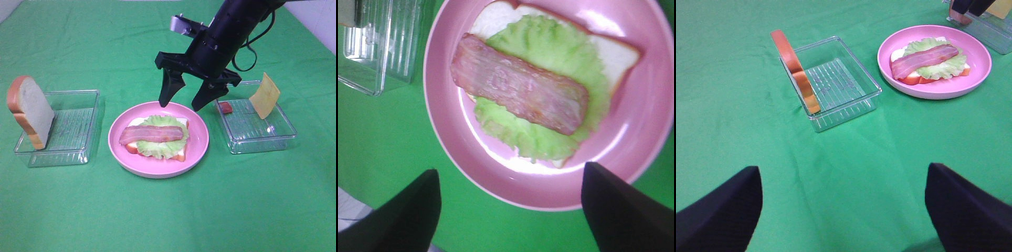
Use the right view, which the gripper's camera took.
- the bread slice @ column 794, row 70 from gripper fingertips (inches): 12
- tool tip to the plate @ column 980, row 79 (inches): 17
